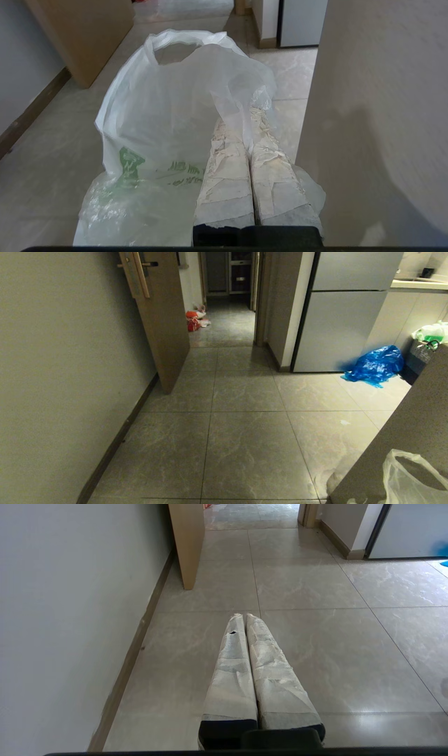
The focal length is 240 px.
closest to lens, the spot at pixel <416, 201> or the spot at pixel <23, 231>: the spot at pixel <416, 201>
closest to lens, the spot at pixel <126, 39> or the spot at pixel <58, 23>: the spot at pixel <58, 23>
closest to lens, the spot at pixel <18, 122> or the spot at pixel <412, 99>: the spot at pixel <412, 99>
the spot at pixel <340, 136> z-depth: 326mm
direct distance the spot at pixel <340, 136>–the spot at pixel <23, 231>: 1064mm
